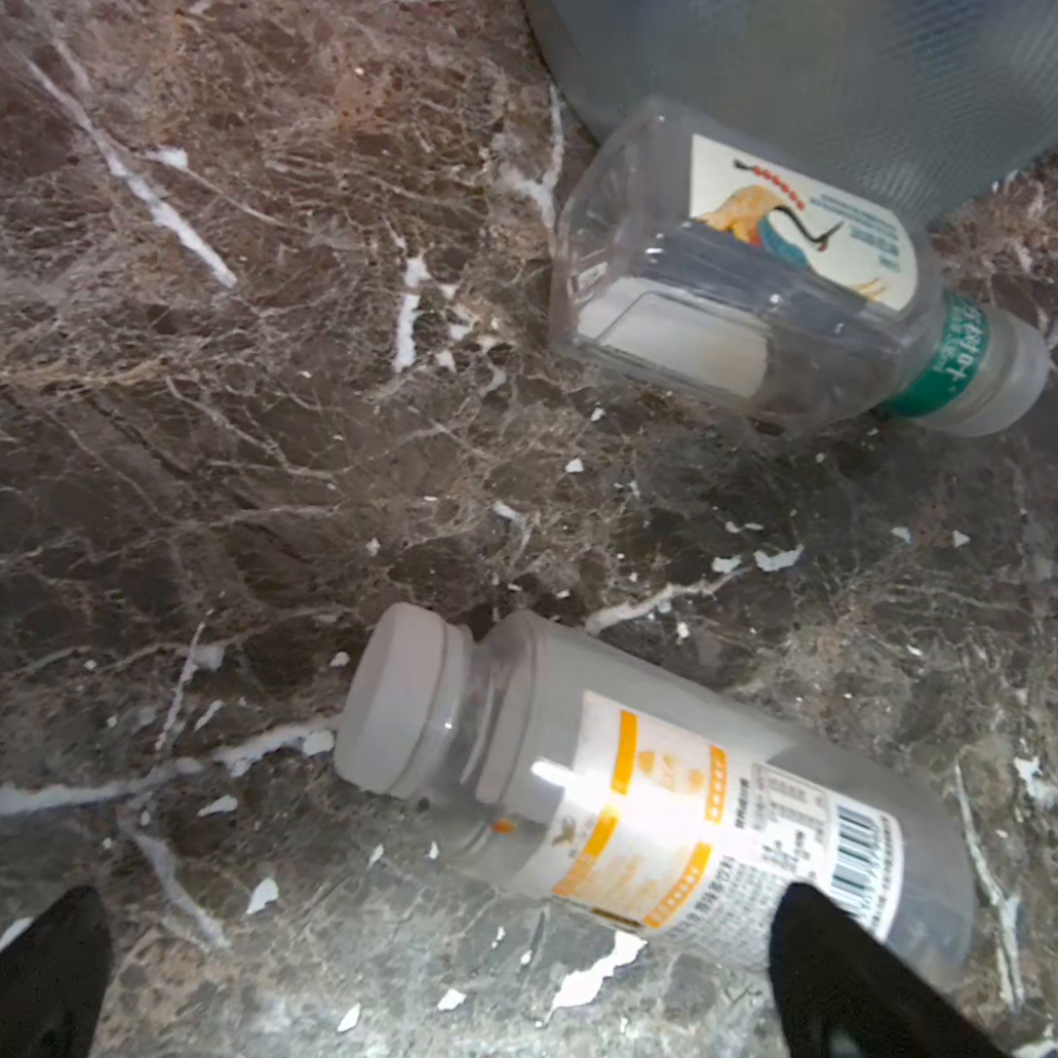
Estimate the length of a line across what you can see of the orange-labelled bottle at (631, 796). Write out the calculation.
Physical size ≈ 15.7 cm
Endpoints: (352, 688), (972, 928)
Size in the image = √((972 - 352)² + (928 - 688)²) = 665 px
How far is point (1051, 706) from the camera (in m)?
0.256
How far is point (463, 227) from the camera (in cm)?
23.2
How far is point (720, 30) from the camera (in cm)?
20.8
